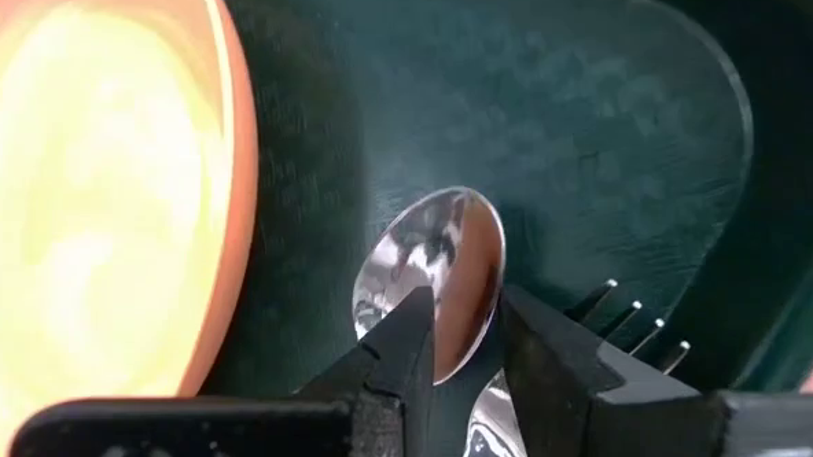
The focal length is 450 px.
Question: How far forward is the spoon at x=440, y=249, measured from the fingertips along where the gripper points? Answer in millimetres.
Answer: 11 millimetres

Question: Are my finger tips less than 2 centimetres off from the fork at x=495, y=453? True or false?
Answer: false

